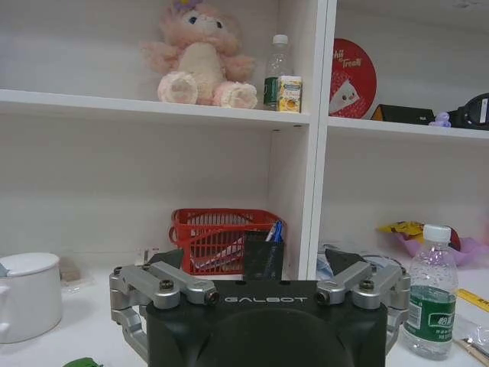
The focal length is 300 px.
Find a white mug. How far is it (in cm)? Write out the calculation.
Position in the image: (31, 310)
Endpoints: (30, 253), (30, 337)
Size in pixels = 337 - 253 = 84 px
Real size ≈ 11.7 cm
Depth = focal length × real size / size in pixels = 300 × 11.7 / 84 = 41.8 cm
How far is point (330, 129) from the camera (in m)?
0.659
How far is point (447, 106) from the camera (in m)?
0.910
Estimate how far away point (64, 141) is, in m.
0.698
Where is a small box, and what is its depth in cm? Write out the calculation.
Position in the image: (289, 97)
Endpoints: (278, 93), (301, 94)
Size in pixels = √((301 - 278)² + (94 - 93)²) = 23 px
Real size ≈ 4.6 cm
Depth = focal length × real size / size in pixels = 300 × 4.6 / 23 = 60.0 cm
